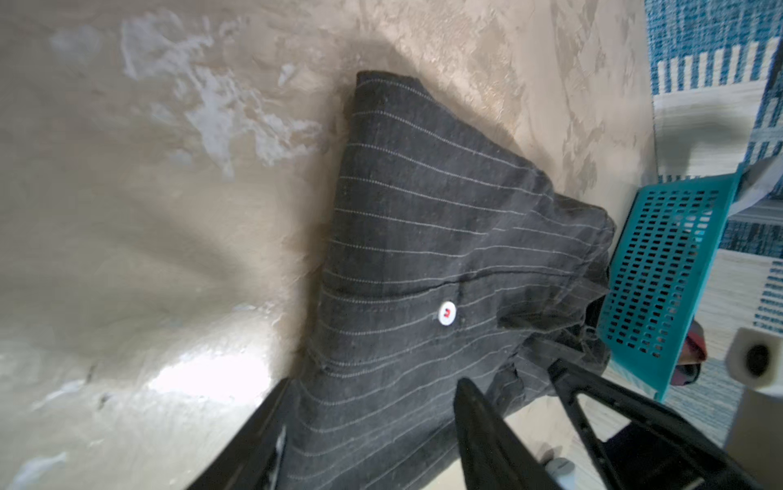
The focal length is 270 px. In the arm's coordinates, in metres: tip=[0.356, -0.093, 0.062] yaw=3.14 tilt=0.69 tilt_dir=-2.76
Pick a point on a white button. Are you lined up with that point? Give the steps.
White button: pixel (447, 313)
Spot straight below the gripper: (331, 352)
Offset right in the picture ≈ 0.077 m
Offset up in the picture ≈ -0.007 m, after correcting for the viewing angle (in raw pixels, the point is above the landing spot)
Picture right, in the arm's axes = (cos(yaw), sin(yaw)) = (cos(3.14), sin(3.14)) = (-1.000, 0.002)
Picture up, in the arm's axes = (-sin(yaw), cos(yaw)) = (-0.002, -1.000)
Move = offset right * picture right + offset up * picture up = 0.077 * (-1.000, 0.002) + (-0.007) * (-0.002, -1.000) = (-0.077, 0.007) m
New position = tip + move = (0.356, -0.093) + (-0.077, 0.007) = (0.279, -0.086) m
Length of the move = sqrt((-0.077)^2 + 0.007^2) = 0.077 m
Lined up (within 0.02 m)? 0.077 >= 0.02, so no
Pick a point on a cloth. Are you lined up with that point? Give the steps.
Cloth: pixel (455, 225)
Spot straight below the gripper: (331, 352)
Offset right in the picture ≈ 0.076 m
Offset up in the picture ≈ 0.043 m
Picture right, in the arm's axes = (cos(yaw), sin(yaw)) = (cos(3.14), sin(3.14)) = (-1.000, 0.002)
Picture up, in the arm's axes = (-sin(yaw), cos(yaw)) = (-0.002, -1.000)
Move = offset right * picture right + offset up * picture up = 0.076 * (-1.000, 0.002) + 0.043 * (-0.002, -1.000) = (-0.076, -0.043) m
New position = tip + move = (0.356, -0.093) + (-0.076, -0.043) = (0.280, -0.136) m
Length of the move = sqrt((-0.076)^2 + (-0.043)^2) = 0.087 m
Lined up (within 0.02 m)? 0.087 >= 0.02, so no
